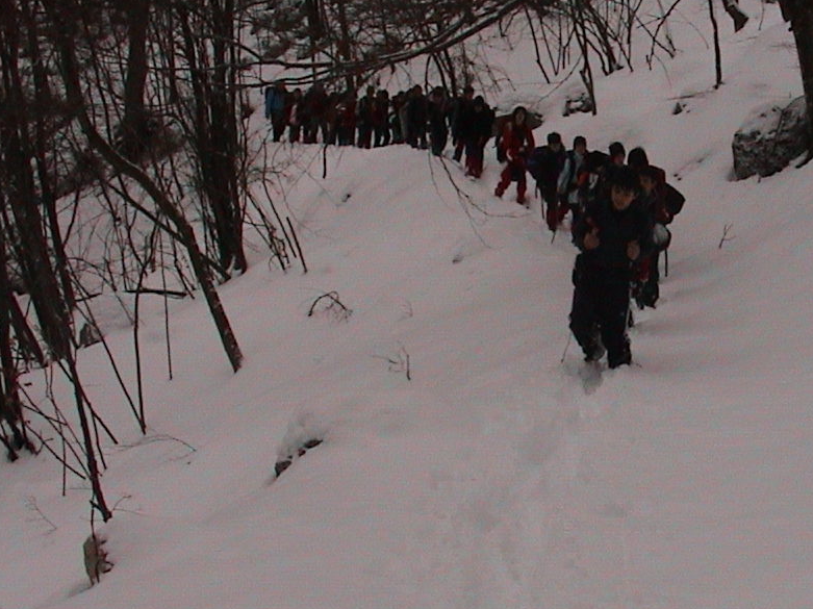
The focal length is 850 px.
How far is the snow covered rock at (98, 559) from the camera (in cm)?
471.9
